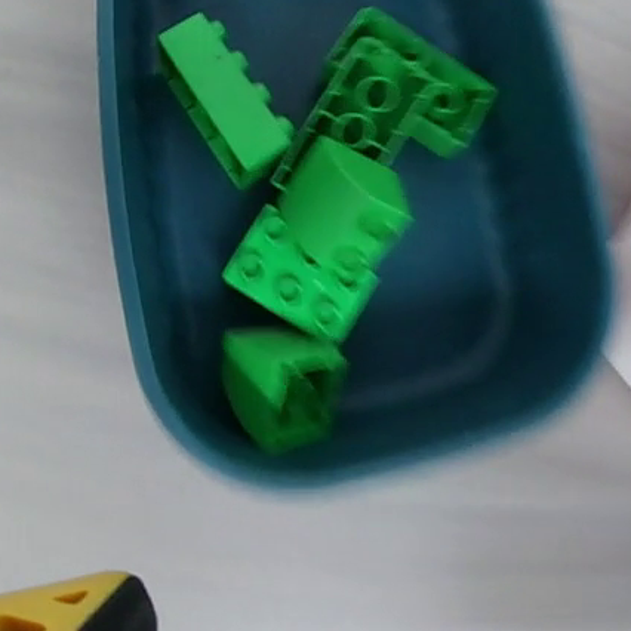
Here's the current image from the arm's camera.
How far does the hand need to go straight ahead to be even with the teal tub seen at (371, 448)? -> I'd say 3.9 in.
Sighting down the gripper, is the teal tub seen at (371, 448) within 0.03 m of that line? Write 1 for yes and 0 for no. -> 0
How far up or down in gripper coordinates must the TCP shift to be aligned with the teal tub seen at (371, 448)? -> You'd move 1.7 in down.
